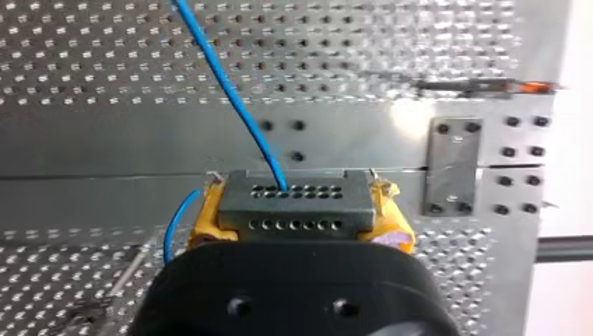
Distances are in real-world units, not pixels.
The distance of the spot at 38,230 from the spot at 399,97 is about 0.370 m.
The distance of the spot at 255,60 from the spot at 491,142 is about 0.246 m.
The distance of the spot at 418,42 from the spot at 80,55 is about 0.307 m.
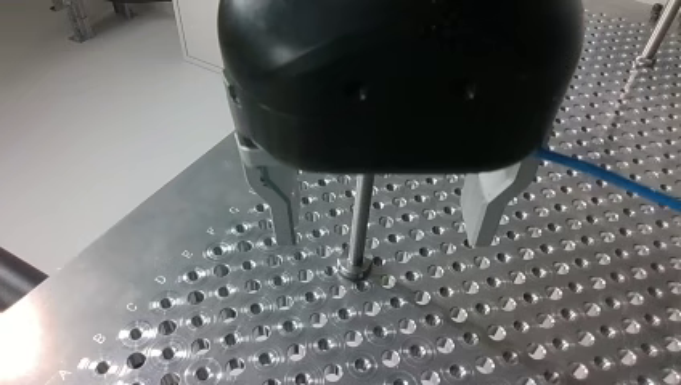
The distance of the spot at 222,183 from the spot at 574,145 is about 0.257 m.
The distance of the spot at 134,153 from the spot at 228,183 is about 1.208 m.
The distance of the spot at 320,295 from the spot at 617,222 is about 0.197 m.
